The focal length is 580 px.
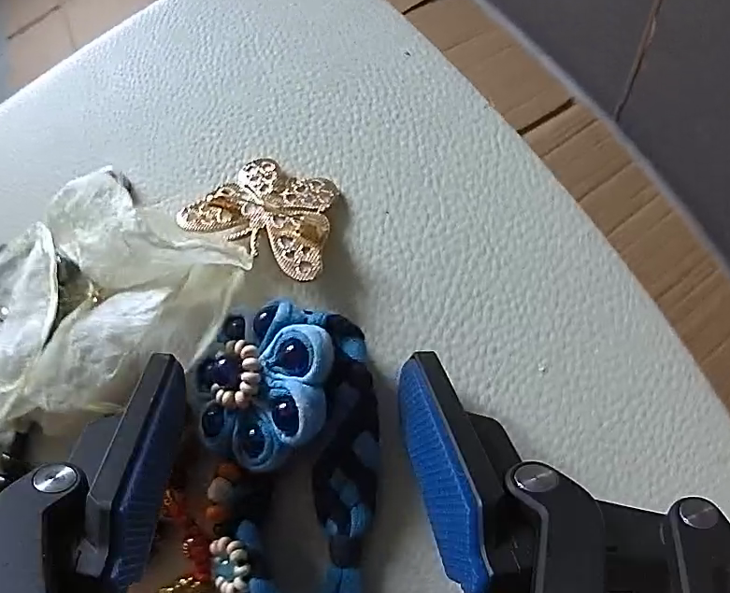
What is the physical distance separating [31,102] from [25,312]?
0.099 meters

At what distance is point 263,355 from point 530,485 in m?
0.063

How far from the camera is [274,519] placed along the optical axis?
0.124 meters

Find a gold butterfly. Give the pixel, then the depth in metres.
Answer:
(268,217), 0.140 metres

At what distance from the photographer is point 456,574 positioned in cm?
7.8

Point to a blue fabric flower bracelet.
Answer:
(278, 403)

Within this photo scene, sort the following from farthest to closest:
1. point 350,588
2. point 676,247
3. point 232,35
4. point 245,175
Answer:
point 676,247 > point 232,35 > point 245,175 > point 350,588

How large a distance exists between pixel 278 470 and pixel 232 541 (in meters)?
0.020

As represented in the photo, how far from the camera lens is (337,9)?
0.166 m

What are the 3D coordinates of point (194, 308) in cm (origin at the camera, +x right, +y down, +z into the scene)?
(-3.6, 0.3, 12.0)

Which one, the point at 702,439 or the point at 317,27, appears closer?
the point at 702,439

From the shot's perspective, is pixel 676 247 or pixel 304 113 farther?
pixel 676 247

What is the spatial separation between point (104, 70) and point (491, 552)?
0.611ft

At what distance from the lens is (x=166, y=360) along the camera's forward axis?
0.365ft

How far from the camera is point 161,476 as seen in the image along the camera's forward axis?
0.094m

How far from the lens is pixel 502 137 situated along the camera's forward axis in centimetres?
14.4

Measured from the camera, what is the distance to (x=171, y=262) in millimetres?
120

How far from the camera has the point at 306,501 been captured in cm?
12.4

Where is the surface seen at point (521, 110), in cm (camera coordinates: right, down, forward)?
(19.2, -21.7, 65.0)
